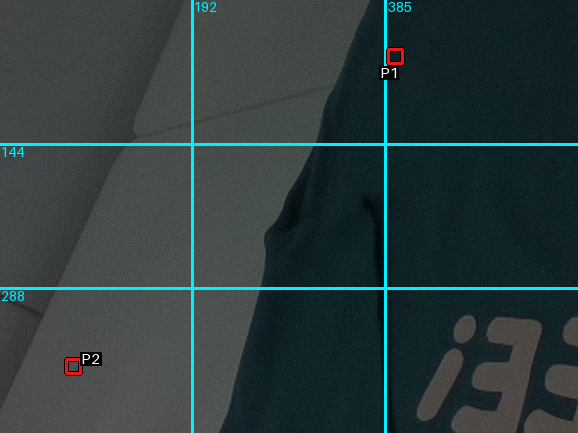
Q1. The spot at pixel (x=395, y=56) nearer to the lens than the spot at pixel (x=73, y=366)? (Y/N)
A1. Y

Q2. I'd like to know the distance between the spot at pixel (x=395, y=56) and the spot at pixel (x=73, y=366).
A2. 35.0cm

